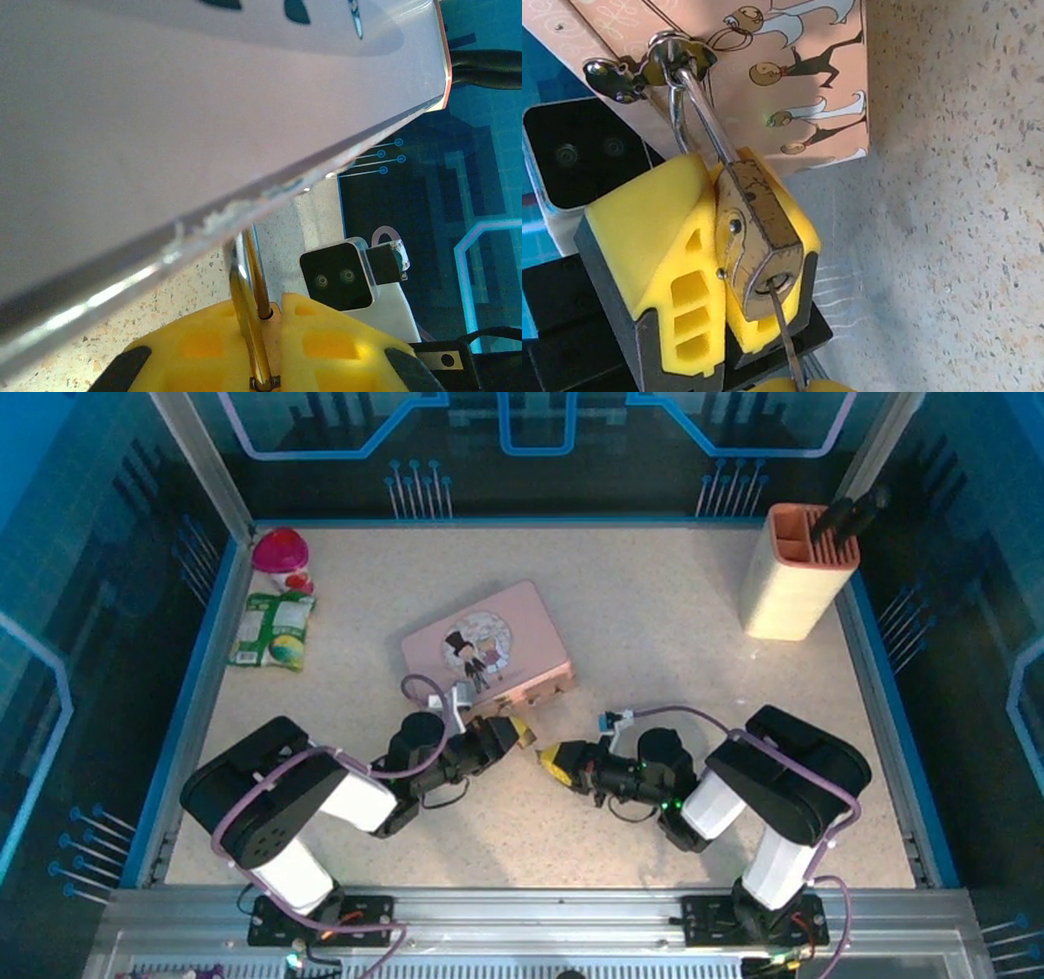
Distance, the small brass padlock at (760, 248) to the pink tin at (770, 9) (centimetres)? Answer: 6.6 centimeters.
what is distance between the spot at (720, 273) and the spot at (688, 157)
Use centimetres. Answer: 2.9 centimeters.
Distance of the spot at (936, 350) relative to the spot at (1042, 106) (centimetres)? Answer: 13.0 centimeters.
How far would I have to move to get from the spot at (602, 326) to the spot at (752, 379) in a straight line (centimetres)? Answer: 5.4 centimeters.
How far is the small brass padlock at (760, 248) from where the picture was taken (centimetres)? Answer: 10.1 centimeters.
